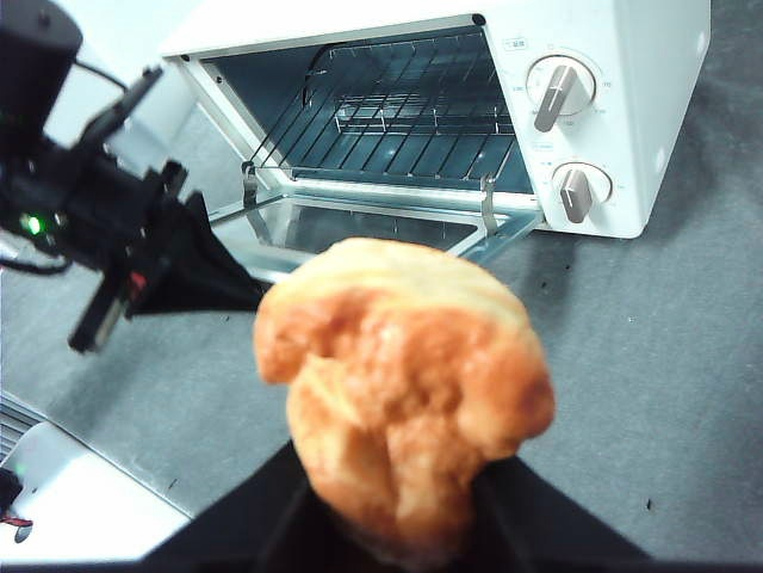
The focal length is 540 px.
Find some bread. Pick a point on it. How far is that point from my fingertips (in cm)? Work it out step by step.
Where the fingertips would meet: at (395, 414), depth ≈ 12.3 cm
Bread: at (399, 382), depth ≈ 7.7 cm
Forward = object depth - fingertip depth = 7.7 - 12.3 = -4.6 cm
Right of the fingertips ≈ 0.0 cm
Down from the fingertips ≈ -1.6 cm
Total distance = √(forward² + right² + down²) = √((-4.6)² + 0.0² + (-1.6)²) = 4.9 cm
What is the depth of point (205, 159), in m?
0.737
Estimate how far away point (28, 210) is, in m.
0.305
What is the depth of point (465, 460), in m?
0.080
